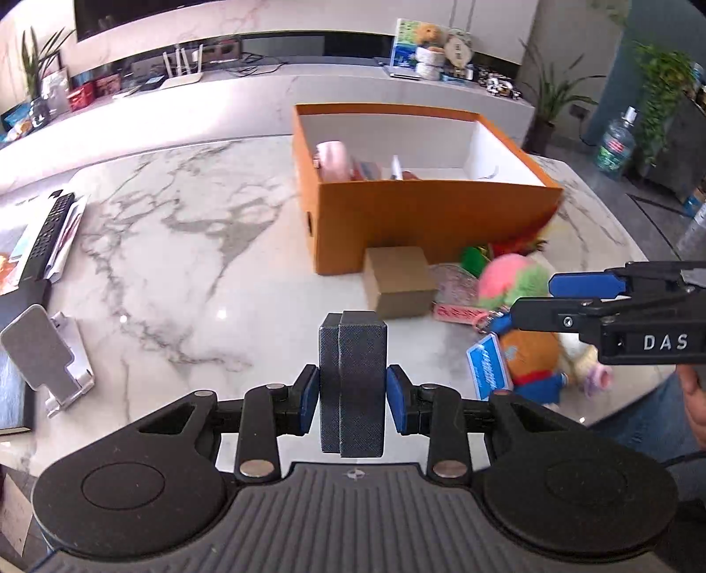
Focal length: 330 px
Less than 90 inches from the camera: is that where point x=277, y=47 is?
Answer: Yes
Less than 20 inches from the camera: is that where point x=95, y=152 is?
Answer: No
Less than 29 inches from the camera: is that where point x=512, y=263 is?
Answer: Yes
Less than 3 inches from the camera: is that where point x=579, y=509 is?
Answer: Yes
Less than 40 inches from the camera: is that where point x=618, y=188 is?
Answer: No
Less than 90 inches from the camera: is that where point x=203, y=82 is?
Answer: Yes
